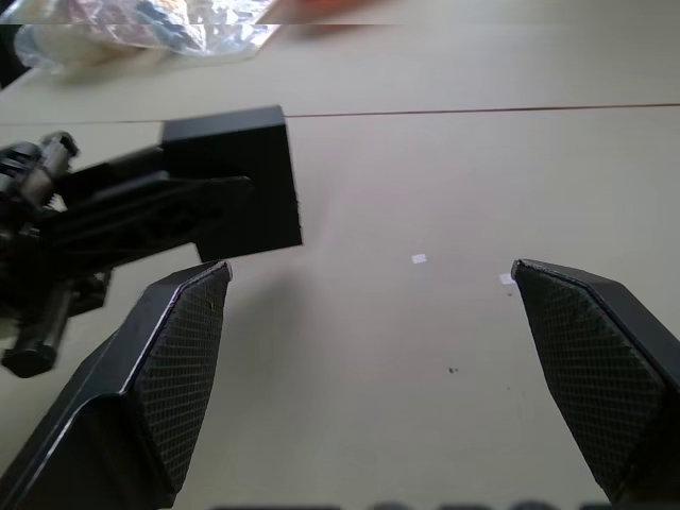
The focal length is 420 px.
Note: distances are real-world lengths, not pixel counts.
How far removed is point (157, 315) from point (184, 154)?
0.290 ft

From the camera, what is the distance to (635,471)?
61 millimetres

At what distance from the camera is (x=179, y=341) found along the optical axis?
70mm

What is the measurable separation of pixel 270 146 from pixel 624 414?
4.93 inches

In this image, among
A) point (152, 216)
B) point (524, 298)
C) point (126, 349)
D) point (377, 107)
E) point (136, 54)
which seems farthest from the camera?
point (136, 54)

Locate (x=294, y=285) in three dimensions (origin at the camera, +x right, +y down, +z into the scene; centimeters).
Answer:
(-1.8, 1.4, 18.8)

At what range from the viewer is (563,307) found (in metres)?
0.080

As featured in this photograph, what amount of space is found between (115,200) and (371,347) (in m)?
0.105

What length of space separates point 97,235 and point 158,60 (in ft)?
1.173

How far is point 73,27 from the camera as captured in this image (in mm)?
413

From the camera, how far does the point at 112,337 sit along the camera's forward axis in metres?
0.069

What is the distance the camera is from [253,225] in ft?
0.554

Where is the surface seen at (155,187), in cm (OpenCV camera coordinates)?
(-6.0, -2.3, 14.0)

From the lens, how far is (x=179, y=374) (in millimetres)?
69

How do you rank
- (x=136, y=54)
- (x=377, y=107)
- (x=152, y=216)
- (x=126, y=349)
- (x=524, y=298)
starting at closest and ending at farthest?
1. (x=126, y=349)
2. (x=524, y=298)
3. (x=152, y=216)
4. (x=377, y=107)
5. (x=136, y=54)

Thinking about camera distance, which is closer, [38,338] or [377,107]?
[38,338]

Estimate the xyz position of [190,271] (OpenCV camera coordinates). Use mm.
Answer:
(-31, 4, 89)

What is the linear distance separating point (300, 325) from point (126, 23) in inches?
14.89

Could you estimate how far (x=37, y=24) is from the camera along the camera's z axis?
43.1 cm

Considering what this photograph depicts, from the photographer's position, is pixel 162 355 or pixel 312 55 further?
pixel 312 55

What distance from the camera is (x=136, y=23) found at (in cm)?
39.0

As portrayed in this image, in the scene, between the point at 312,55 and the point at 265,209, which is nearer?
the point at 265,209

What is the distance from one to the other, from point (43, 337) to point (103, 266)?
0.104ft
